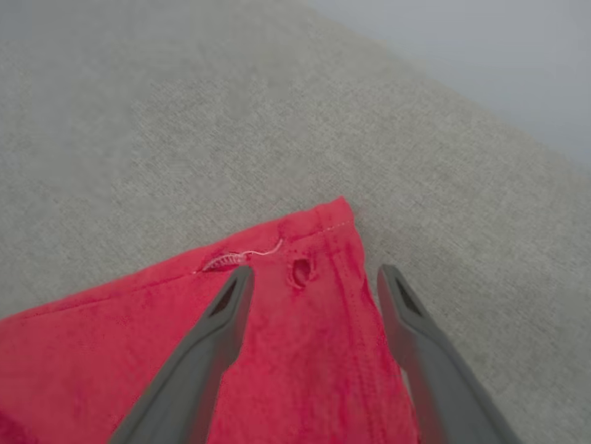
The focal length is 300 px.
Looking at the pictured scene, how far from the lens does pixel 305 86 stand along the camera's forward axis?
0.697ft

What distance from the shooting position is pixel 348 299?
0.147m

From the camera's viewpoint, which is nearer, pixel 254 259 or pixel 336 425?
pixel 336 425

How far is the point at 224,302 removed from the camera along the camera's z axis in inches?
3.55

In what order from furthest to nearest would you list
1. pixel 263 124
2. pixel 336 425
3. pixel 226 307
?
1. pixel 263 124
2. pixel 336 425
3. pixel 226 307

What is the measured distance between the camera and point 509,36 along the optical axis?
0.249m

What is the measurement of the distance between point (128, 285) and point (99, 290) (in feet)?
0.060

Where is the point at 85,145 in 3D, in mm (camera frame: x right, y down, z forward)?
(-141, -52, 209)

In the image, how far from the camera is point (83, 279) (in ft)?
0.576

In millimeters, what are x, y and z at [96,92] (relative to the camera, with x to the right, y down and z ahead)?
(-146, -95, 227)

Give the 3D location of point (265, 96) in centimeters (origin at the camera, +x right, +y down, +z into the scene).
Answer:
(-2.0, -8.6, 21.1)

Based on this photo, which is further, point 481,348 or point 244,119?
point 244,119

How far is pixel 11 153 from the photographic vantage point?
21.7cm

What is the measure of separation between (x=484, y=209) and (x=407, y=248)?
0.052 meters

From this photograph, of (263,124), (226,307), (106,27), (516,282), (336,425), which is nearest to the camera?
(226,307)

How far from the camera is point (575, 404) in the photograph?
13.1cm

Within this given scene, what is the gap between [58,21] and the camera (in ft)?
0.878

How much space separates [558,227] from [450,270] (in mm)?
71

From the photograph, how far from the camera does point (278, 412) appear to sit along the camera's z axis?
5.39 inches

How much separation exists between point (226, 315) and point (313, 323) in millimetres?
70

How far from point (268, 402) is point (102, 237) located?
0.435 ft

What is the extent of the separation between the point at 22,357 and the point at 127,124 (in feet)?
0.488

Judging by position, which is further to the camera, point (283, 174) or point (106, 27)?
point (106, 27)
